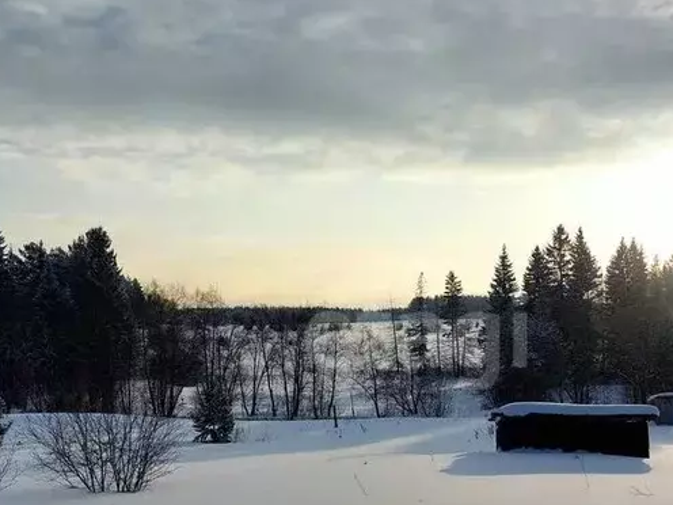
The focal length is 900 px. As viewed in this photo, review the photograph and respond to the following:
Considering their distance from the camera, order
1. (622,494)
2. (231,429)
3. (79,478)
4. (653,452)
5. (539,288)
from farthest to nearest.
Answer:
1. (539,288)
2. (231,429)
3. (653,452)
4. (79,478)
5. (622,494)

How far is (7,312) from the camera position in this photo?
51.5 m

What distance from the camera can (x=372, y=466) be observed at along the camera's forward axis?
1769 cm

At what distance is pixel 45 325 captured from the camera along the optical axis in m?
48.9

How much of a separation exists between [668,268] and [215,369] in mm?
41744

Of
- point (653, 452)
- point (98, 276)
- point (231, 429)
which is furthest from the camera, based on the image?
point (98, 276)

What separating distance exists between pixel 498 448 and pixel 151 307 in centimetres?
3458

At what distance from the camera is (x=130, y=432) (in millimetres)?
15653

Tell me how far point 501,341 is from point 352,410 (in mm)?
10497

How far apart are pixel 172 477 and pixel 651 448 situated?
11.9m

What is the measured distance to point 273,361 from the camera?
185 feet

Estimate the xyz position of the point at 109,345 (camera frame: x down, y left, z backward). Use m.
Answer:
(4.71, 11.19, -45.59)

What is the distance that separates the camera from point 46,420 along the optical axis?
21.8 m

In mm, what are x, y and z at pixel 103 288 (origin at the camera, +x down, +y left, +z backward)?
(1955, 11810, -47337)

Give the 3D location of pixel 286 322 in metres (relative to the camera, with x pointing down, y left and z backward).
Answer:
(5.13, 3.51, -65.34)

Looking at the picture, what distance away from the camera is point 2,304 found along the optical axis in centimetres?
5252

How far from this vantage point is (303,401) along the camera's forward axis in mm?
54495

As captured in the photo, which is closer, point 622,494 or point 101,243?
point 622,494

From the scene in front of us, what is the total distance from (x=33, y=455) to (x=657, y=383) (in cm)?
3761

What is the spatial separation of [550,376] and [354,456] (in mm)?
29597

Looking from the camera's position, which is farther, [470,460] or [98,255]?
[98,255]

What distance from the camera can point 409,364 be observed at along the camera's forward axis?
62.8 m

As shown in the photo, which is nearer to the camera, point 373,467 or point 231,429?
point 373,467
